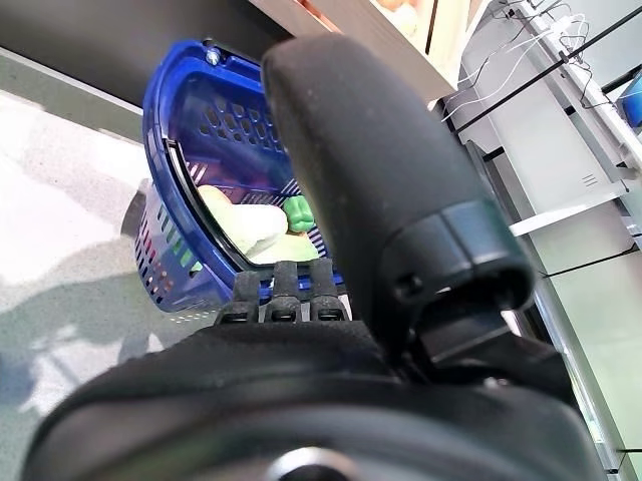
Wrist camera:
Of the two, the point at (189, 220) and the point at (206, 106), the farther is the point at (206, 106).
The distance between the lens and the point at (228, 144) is 50 centimetres.
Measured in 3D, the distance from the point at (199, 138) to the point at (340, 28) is 25 centimetres.
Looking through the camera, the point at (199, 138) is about 46 centimetres away.
